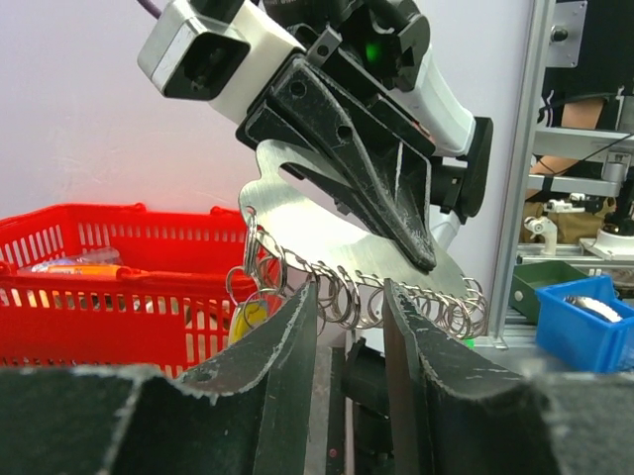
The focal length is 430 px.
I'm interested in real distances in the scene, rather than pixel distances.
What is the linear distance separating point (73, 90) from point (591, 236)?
4.557ft

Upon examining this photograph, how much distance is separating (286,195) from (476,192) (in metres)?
0.412

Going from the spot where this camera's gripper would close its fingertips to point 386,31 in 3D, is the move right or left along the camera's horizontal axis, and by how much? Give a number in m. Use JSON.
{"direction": "right", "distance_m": 0.041}

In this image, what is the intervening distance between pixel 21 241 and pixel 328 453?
58.5 cm

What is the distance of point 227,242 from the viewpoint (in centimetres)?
80.0

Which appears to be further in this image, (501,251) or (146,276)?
(501,251)

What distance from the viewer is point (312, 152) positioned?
229 mm

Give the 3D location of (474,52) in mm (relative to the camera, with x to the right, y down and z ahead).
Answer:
(264, -311, 696)

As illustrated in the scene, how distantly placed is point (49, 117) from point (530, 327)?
100.0cm

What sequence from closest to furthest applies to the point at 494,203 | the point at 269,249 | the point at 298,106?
the point at 269,249 < the point at 298,106 < the point at 494,203

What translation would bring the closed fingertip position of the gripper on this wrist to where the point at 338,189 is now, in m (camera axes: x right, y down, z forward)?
(0.000, -0.044, 0.076)

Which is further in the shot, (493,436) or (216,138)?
(216,138)

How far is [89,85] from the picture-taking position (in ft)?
2.480

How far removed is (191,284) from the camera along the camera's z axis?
49.9cm

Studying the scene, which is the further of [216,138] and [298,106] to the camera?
[216,138]

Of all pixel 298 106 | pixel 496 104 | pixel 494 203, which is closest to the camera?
pixel 298 106

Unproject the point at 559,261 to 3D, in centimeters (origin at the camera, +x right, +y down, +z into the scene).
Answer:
(60.4, 6.1, 101.4)

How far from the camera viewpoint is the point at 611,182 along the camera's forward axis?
0.777 metres

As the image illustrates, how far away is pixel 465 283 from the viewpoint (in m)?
0.228

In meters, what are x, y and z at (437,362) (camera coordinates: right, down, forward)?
(0.023, 0.024, 0.078)

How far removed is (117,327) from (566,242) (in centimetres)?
125.6

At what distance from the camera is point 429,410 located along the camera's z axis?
5.9cm

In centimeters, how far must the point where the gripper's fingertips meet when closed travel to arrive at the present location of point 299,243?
2.6

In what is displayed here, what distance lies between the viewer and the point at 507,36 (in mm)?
685

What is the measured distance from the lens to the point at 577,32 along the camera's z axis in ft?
2.514

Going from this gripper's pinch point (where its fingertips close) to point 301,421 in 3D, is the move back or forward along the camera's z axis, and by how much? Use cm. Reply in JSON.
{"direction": "back", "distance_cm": 5.4}

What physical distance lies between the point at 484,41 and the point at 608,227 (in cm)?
86.9
